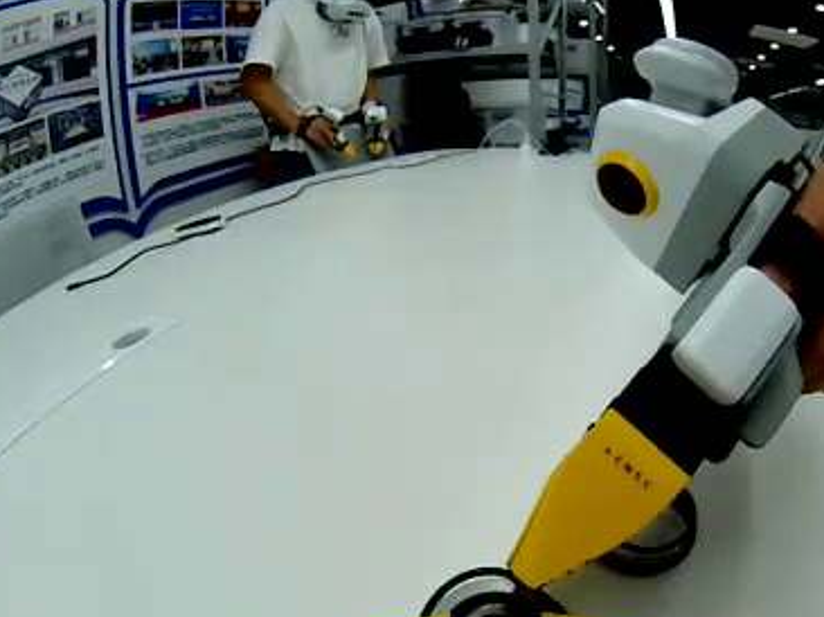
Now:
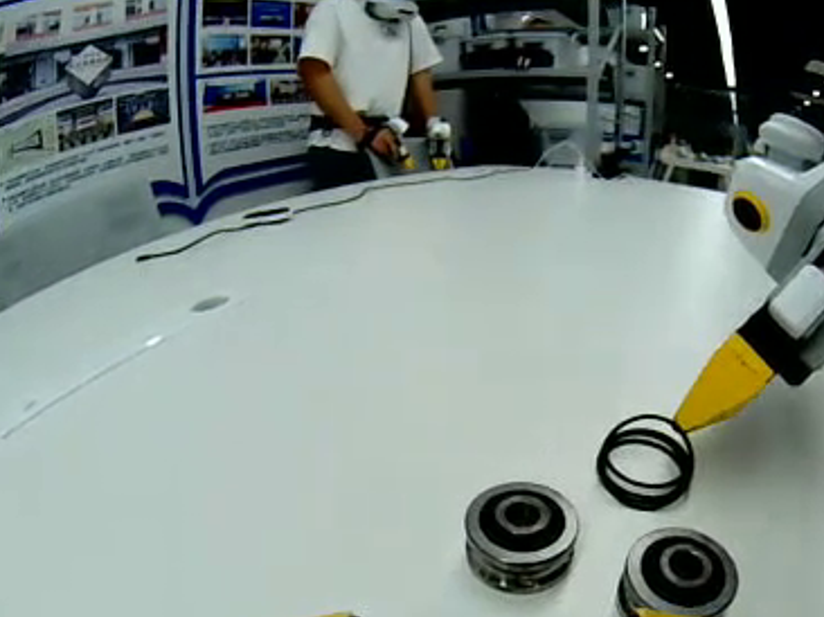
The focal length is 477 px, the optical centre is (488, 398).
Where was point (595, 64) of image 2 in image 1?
[536, 40]
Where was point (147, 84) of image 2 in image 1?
[78, 99]
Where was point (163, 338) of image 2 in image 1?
[85, 386]
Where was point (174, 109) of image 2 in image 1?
[107, 121]
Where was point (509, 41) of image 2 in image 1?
[447, 23]
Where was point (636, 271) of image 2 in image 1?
[599, 257]
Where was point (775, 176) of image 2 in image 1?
moved
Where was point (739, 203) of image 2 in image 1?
moved
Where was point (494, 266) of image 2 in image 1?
[442, 264]
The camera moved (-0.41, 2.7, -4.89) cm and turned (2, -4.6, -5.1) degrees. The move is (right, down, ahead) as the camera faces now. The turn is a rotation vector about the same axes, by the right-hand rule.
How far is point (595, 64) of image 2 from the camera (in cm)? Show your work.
Match in image 1: (536, 40)
Lens distortion: too large to triangulate
Depth by eye ~ 186.4 cm
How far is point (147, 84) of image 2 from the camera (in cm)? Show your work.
Match in image 1: (78, 99)
Lens distortion: too large to triangulate
Depth by eye ~ 130.8 cm
